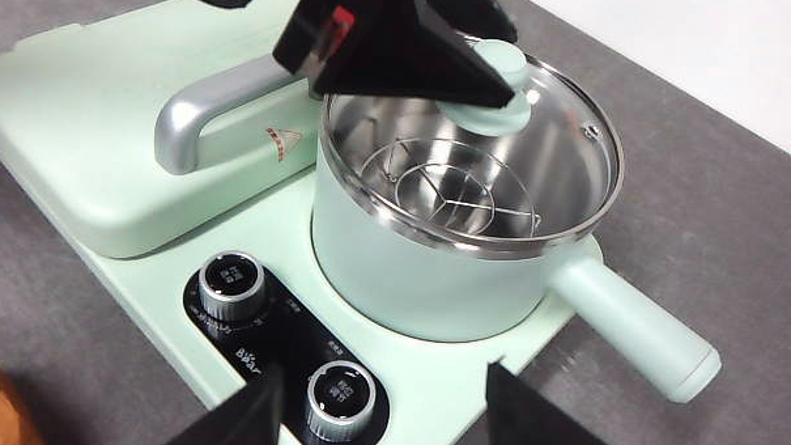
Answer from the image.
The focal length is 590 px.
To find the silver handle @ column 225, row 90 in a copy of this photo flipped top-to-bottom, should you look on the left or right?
Left
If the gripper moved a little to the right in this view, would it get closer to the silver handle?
No
